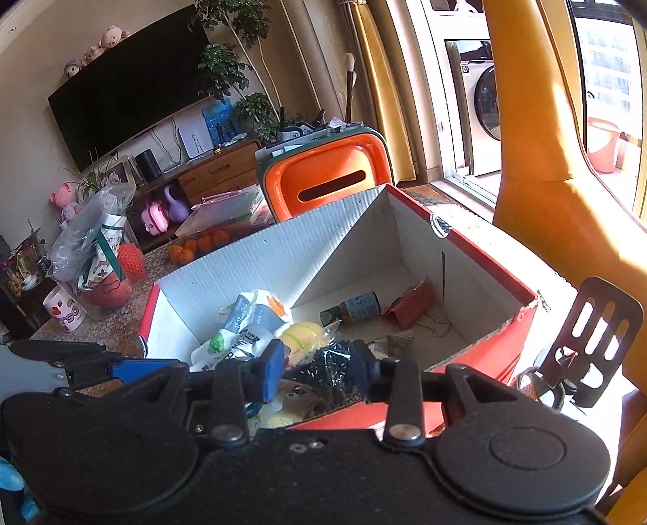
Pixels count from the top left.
how much behind the surface at x=371, y=263 is the surface at x=514, y=195
(A) 3.1 cm (B) 11.4 cm (C) 5.9 cm
=> (B) 11.4 cm
What's the depth to the surface at x=454, y=190?
(A) 41.7 cm (B) 77.2 cm (C) 22.5 cm (D) 142.9 cm
=> (D) 142.9 cm
Pick the farther one: the surface at x=248, y=333 or the surface at x=305, y=290.
(A) the surface at x=305, y=290 (B) the surface at x=248, y=333
=> (A) the surface at x=305, y=290
Of the surface at x=519, y=110 and the surface at x=222, y=115, which lies nearer to the camera?
(A) the surface at x=519, y=110 (B) the surface at x=222, y=115
=> (A) the surface at x=519, y=110
